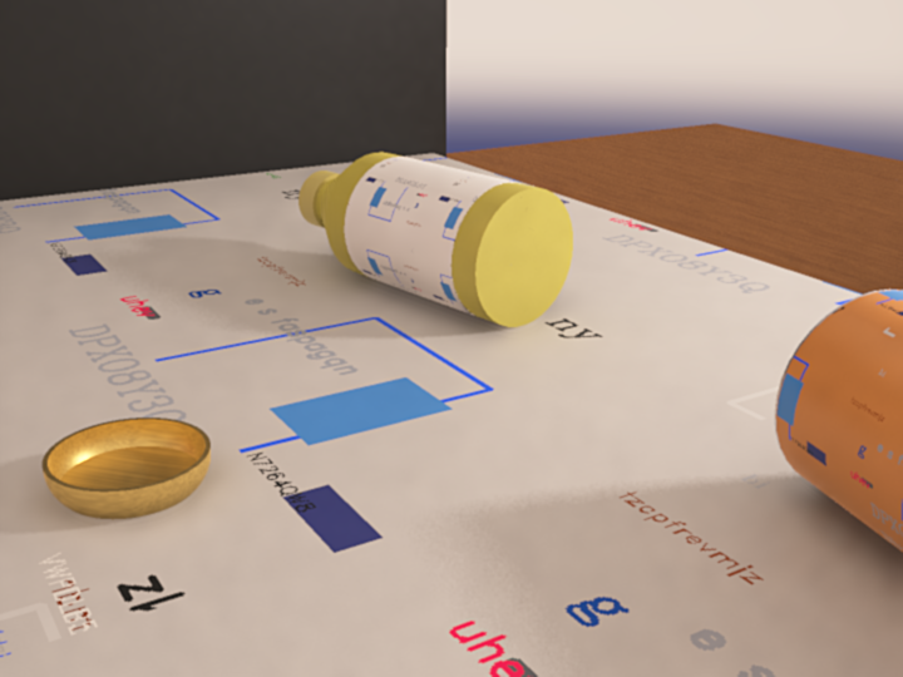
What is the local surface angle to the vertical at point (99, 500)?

7 degrees

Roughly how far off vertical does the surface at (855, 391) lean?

29 degrees

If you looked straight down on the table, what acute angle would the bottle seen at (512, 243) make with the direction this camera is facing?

43 degrees

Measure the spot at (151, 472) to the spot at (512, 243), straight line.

7.4 in

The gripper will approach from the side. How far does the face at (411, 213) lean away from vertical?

31 degrees

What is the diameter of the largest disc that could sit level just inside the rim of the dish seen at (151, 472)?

1.9 in

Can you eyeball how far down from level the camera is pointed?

21 degrees

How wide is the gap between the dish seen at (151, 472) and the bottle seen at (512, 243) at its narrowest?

5.7 in

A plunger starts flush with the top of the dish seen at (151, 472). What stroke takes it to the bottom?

0.4 in

